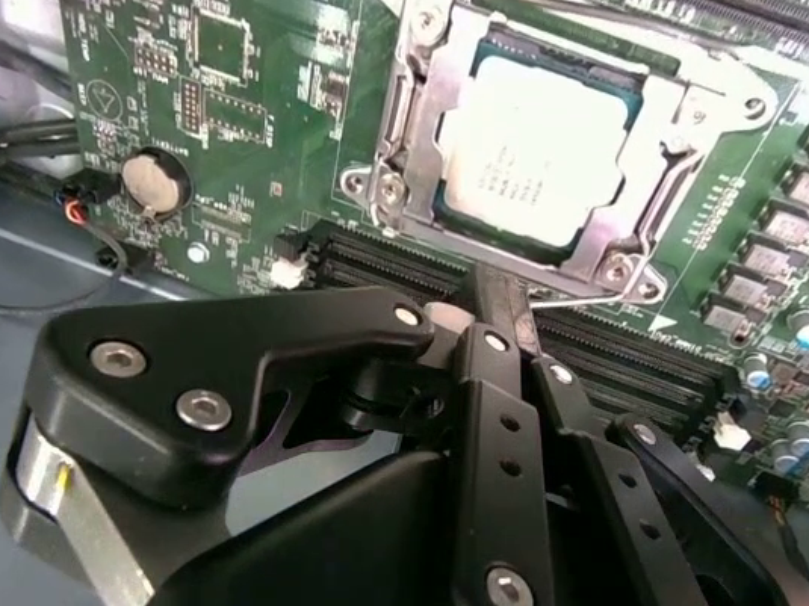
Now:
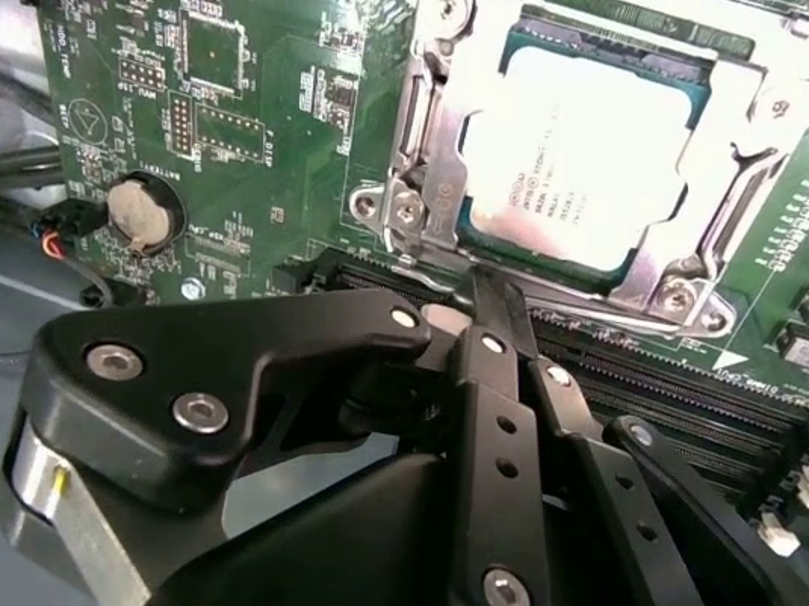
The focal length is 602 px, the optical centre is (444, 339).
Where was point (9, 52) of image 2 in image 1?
[28, 31]
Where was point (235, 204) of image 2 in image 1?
[238, 178]
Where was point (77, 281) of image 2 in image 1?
[91, 243]
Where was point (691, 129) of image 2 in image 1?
[628, 130]
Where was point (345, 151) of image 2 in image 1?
[337, 136]
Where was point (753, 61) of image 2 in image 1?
[679, 76]
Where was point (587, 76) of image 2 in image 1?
[542, 82]
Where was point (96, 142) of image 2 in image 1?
[111, 119]
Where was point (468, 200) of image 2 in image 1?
[442, 182]
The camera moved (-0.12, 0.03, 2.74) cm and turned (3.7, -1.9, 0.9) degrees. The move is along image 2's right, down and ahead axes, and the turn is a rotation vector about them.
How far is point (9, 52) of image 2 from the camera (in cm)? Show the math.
Match in image 1: (28, 31)
Lens distortion: small
With the camera's turn undone = (28, 31) rotated by (-3.7, 1.9, -0.9) degrees = (64, 91)
Disparity in x = 64 − 9 = 55 px
Pixels from centre = 64 − 444 = -380 px
Depth = (focal length × move right − pixels from centre × move ahead) ÷ disparity = (602 × (-0.12) − (-380) × 2.74) ÷ 55 = (-72.24 − (-1041.2)) ÷ 55 = 968.96 ÷ 55 = 17.6 cm
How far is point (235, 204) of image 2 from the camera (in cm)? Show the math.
Match in image 1: (238, 178)
Lens distortion: small
With the camera's turn undone = (238, 178) rotated by (-3.7, 1.9, -0.9) degrees = (261, 223)
Disparity in x = 261 − 235 = 26 px
Pixels from centre = 261 − 444 = -183 px
Depth = (focal length × move right − pixels from centre × move ahead) ÷ disparity = (602 × (-0.12) − (-183) × 2.74) ÷ 26 = (-72.24 − (-501.42)) ÷ 26 = 429.18 ÷ 26 = 16.5 cm
